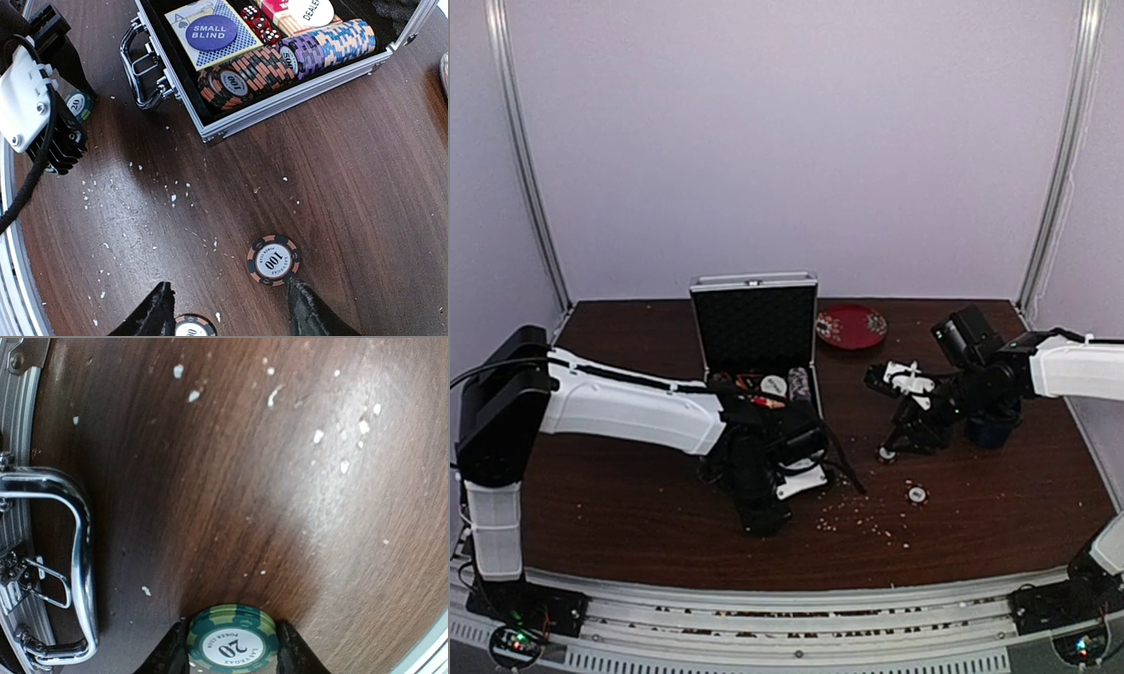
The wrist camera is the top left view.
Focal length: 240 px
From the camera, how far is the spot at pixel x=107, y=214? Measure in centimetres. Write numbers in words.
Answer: Nineteen centimetres.
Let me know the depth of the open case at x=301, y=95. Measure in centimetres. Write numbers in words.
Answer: Eighteen centimetres.
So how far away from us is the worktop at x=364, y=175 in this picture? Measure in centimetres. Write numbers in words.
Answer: Eighteen centimetres.
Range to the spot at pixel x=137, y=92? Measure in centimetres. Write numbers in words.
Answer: Twenty centimetres.
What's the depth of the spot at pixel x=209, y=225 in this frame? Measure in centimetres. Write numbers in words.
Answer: Eighteen centimetres.
